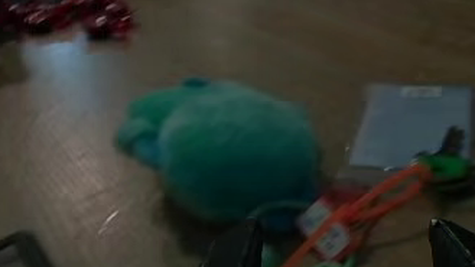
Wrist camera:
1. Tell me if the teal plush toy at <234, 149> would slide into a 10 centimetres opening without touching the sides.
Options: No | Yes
Yes
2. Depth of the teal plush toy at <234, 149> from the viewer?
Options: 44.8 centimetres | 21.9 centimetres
21.9 centimetres
